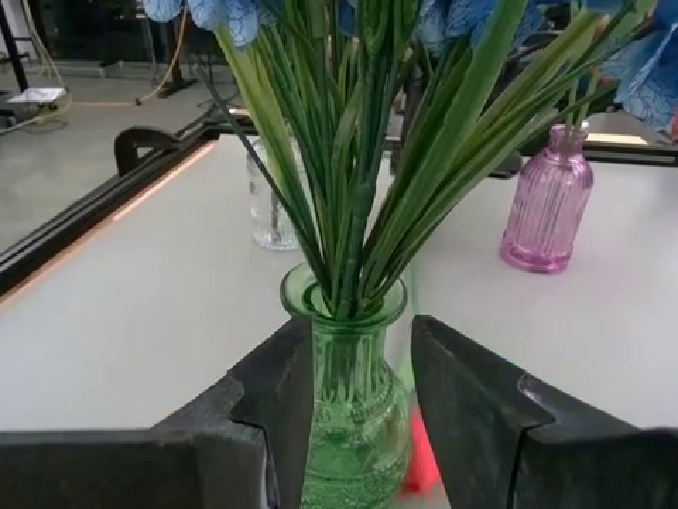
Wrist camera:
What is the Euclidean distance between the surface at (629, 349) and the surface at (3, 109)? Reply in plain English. The real-world distance between the surface at (629, 349) and the surface at (3, 109) is approximately 4203 mm.
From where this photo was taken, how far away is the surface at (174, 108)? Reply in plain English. The camera's distance to the surface at (174, 108) comes out to 4005 mm.
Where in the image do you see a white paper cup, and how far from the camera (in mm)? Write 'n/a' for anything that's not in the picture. n/a
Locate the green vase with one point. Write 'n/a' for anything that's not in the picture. (353, 407)
